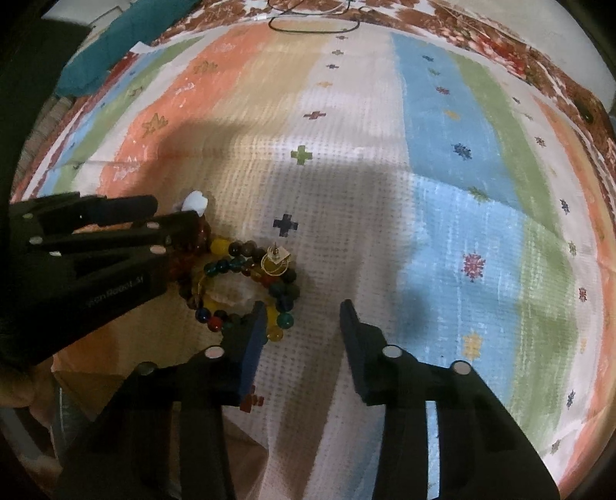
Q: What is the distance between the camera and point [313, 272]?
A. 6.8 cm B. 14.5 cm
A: B.
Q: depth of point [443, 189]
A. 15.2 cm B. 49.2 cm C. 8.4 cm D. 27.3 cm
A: A.
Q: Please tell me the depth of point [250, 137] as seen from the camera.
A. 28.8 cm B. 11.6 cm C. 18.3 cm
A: C.
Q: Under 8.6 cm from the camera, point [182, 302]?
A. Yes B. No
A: B.
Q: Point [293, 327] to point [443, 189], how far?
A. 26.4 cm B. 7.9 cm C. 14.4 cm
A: C.
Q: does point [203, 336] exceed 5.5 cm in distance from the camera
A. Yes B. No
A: A.
